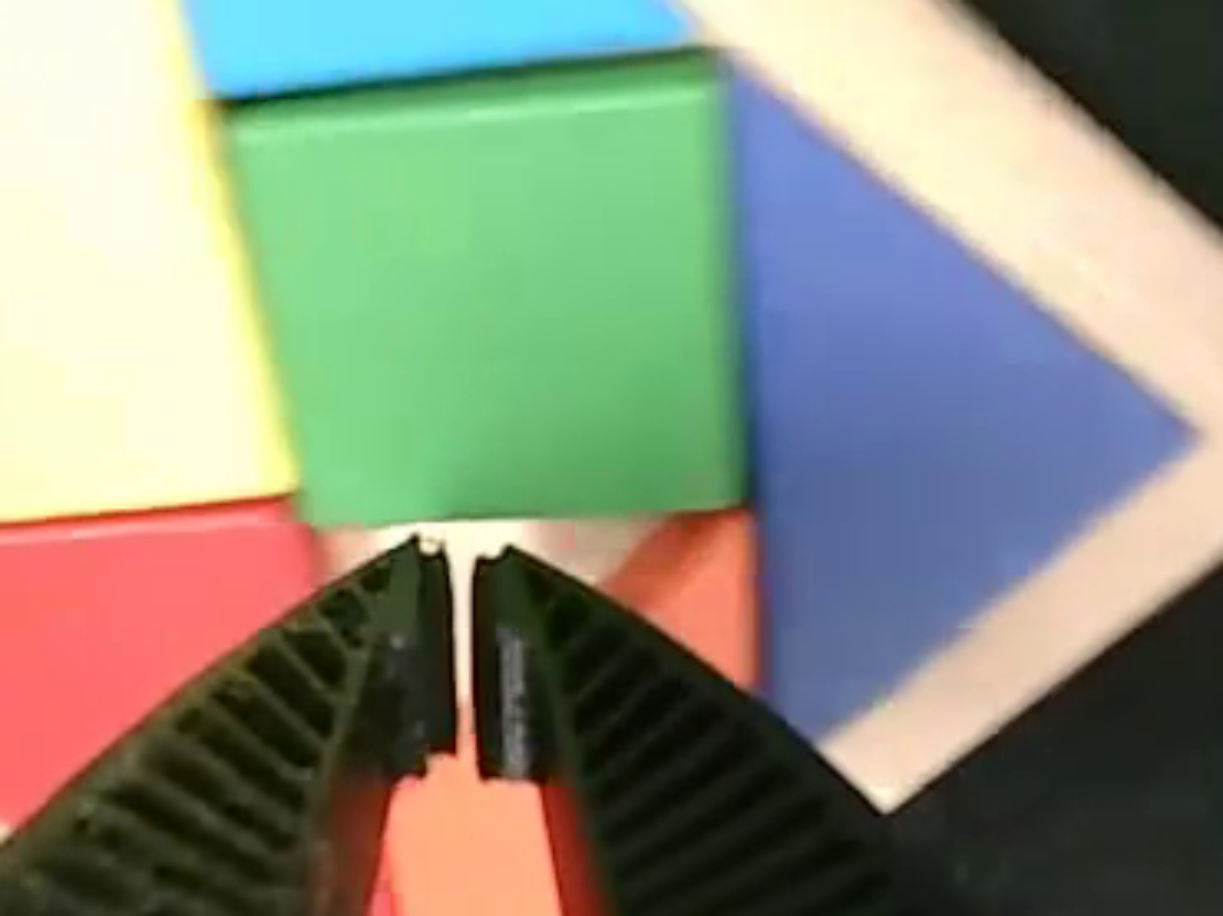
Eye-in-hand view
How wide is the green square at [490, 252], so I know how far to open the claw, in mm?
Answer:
37
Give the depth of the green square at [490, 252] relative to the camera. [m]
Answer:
0.12
